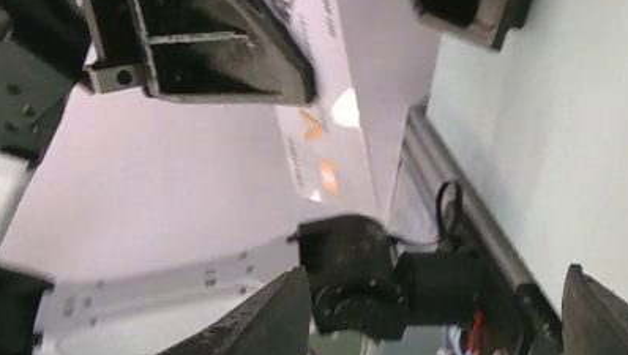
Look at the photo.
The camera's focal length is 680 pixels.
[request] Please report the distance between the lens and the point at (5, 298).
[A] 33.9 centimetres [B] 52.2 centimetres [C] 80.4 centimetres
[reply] [B]
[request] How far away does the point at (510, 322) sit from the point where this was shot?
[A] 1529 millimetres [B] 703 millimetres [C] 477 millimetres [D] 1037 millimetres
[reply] [C]
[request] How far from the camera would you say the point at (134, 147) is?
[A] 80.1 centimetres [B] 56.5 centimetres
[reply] [A]
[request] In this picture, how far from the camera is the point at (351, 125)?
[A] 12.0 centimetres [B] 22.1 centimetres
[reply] [B]
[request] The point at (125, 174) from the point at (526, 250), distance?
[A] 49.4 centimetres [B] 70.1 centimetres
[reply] [A]
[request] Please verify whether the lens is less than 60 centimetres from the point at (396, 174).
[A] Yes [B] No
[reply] [B]
